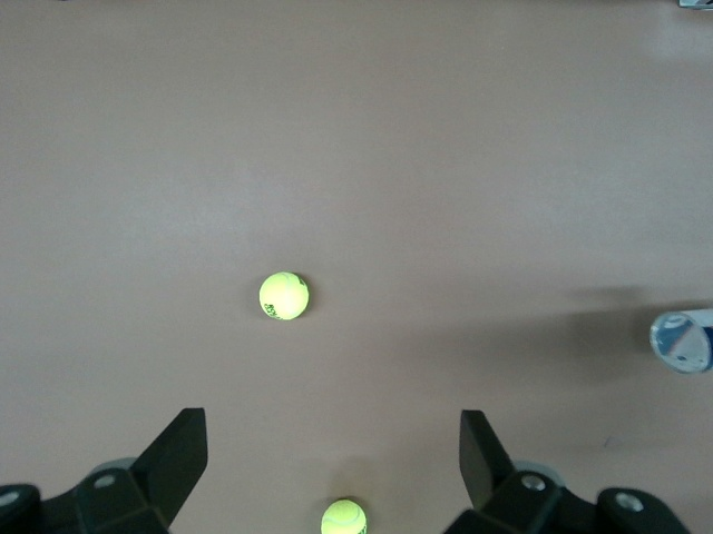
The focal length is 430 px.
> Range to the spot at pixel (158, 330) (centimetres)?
64.8
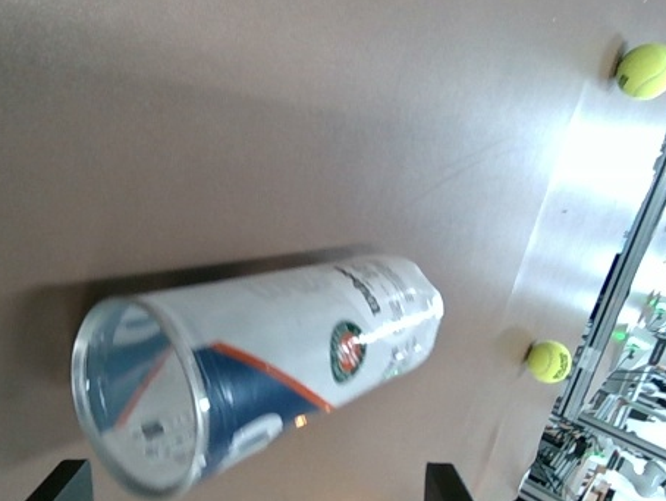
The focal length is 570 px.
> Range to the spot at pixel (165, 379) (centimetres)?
20.3
